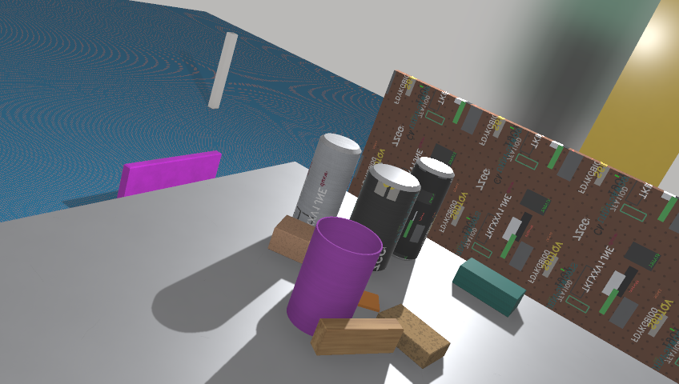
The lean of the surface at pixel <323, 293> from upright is 1°.
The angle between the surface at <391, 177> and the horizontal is 2°.
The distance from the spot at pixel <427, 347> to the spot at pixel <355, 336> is 81 millimeters.
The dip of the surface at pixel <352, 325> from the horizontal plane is 1°.
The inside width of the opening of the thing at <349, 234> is 64 millimeters.
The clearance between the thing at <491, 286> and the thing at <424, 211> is 56 millimeters.
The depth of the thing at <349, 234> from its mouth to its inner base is 91 millimeters.
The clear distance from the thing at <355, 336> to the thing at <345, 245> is 5 millimeters.
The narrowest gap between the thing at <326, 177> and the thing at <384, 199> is 16 millimeters.
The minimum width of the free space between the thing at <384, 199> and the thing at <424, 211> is 18 millimeters.
